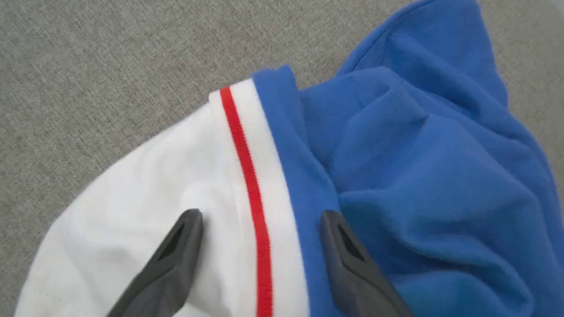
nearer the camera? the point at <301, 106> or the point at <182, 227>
the point at <182, 227>
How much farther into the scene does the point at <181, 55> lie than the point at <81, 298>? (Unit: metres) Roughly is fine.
0.05 meters
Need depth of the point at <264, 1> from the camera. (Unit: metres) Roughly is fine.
0.16 meters
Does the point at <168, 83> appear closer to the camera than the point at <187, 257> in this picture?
no
